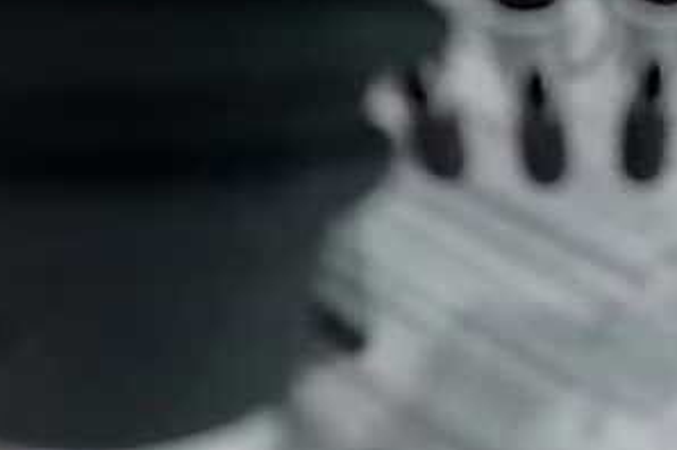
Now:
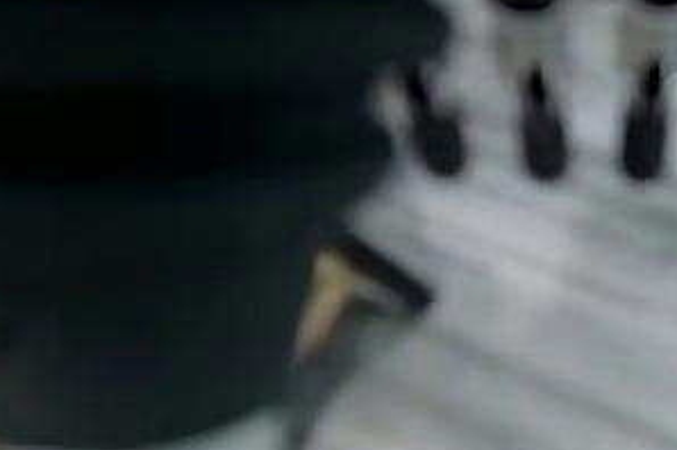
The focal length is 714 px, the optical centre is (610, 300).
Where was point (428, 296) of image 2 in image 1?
[360, 341]
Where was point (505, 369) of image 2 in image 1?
[424, 426]
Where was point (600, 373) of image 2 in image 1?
[517, 442]
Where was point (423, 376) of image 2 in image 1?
[342, 422]
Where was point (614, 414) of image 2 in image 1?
out of view
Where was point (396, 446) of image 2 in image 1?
out of view
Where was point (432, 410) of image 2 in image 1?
out of view
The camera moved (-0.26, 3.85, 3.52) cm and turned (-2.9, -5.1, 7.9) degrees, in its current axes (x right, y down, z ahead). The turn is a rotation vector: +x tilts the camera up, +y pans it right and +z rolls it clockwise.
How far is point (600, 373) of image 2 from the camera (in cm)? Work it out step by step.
Same point in image 1: (517, 442)
Lens distortion: small
With the camera's turn undone = (517, 442) rotated by (2.9, 5.1, -7.9) degrees = (599, 411)
Parallax in y = 411 - 373 = 38 px
Pixels from centre = 411 - 300 = 111 px
Depth = (focal length * move down - pixels from centre * move ahead) / parallax = (714 * 3.85 - 111 * 3.52) / 38 = (2748.9 - 390.72) / 38 = 2358.18 / 38 = 62.1 cm
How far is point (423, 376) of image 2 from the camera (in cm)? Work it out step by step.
Same point in image 1: (342, 422)
Lens distortion: small
With the camera's turn undone = (342, 422) rotated by (2.9, 5.1, -7.9) degrees = (430, 412)
Parallax in y = 412 - 376 = 36 px
Pixels from centre = 412 - 300 = 112 px
Depth = (focal length * move down - pixels from centre * move ahead) / parallax = (714 * 3.85 - 112 * 3.52) / 36 = (2748.9 - 394.24) / 36 = 2354.66 / 36 = 65.4 cm
